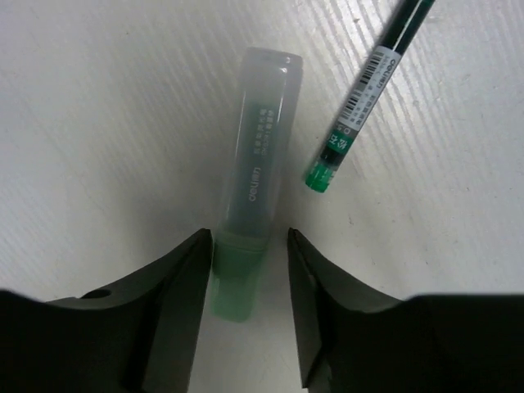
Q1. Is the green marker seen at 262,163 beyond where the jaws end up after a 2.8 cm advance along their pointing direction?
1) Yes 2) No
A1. 2) No

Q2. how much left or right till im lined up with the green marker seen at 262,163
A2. right: 0.6 cm

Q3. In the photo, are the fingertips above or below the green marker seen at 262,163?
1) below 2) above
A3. 1) below

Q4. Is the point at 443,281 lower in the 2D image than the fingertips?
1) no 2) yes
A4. 2) yes

